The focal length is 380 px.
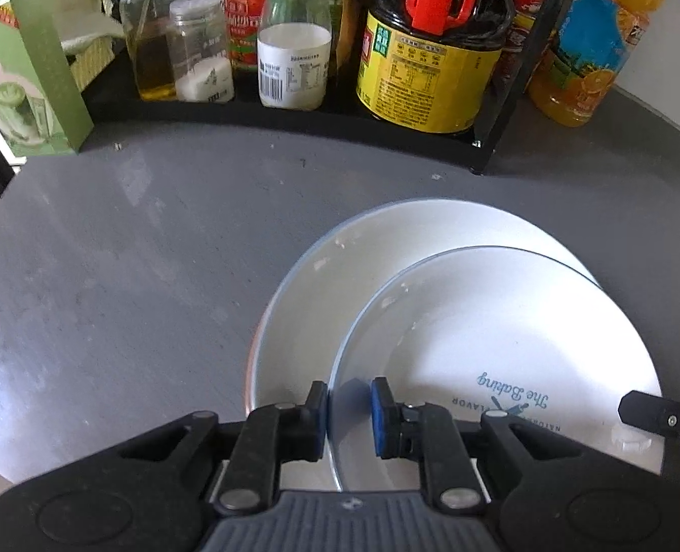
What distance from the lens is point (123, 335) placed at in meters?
0.19

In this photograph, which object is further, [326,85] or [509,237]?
[326,85]

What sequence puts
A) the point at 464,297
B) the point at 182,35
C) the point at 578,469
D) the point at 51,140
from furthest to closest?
the point at 51,140
the point at 182,35
the point at 464,297
the point at 578,469

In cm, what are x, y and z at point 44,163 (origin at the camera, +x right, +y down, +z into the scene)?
(-26.0, -10.4, 24.4)

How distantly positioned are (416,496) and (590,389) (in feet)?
0.51

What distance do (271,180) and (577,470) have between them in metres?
0.24

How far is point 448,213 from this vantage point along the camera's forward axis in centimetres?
18.0

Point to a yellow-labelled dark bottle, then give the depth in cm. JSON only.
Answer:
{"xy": [431, 58], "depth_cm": 19.8}

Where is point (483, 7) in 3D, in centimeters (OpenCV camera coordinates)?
(8.7, -17.0, 17.7)

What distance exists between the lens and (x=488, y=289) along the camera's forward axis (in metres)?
0.17

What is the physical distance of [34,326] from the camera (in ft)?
0.60

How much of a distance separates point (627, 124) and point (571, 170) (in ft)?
0.65

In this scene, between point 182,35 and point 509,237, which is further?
point 182,35

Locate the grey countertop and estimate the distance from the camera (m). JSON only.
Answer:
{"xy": [127, 265], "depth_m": 0.209}

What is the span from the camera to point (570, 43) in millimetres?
258

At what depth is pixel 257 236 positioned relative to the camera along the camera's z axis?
227mm

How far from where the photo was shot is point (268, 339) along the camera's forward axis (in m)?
0.14

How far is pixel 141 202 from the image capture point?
23.2 centimetres

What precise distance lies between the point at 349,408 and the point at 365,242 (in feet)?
0.25
